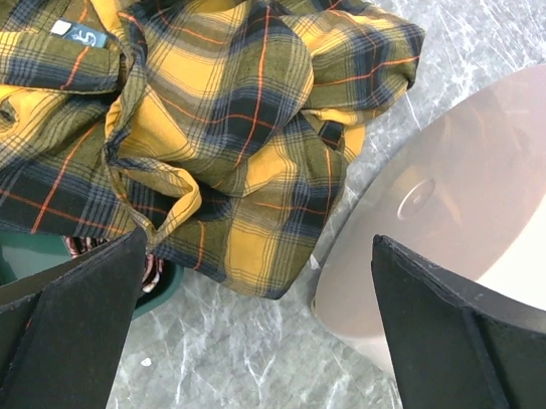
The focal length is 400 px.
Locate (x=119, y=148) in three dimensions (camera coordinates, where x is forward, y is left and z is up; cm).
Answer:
(24.0, 9.5, 3.5)

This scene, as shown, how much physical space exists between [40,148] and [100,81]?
0.183 feet

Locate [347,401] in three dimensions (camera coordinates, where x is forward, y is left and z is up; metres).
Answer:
(0.377, -0.071, -0.188)

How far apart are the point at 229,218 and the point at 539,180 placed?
208 mm

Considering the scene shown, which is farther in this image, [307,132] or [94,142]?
[307,132]

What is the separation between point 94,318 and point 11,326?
0.114ft

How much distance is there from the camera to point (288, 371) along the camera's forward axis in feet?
1.197

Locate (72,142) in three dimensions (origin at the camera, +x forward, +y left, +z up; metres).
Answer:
(0.254, 0.130, 0.041)

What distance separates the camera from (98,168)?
253 millimetres

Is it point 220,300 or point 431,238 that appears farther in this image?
point 220,300

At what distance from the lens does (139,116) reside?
0.776 feet

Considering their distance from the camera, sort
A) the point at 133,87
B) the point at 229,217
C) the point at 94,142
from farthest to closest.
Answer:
1. the point at 229,217
2. the point at 94,142
3. the point at 133,87

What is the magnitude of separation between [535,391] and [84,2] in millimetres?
334

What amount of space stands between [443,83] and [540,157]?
1.180ft

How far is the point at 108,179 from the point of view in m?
0.251

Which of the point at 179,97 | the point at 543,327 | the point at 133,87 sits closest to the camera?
the point at 543,327

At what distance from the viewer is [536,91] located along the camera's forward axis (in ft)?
0.743

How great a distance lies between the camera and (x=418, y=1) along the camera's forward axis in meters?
0.529

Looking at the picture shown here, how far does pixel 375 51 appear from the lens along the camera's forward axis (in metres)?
0.356

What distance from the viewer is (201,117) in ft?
0.920

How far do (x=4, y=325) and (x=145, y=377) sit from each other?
0.286 m

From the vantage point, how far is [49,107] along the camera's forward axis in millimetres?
236

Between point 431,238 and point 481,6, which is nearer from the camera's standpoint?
point 431,238
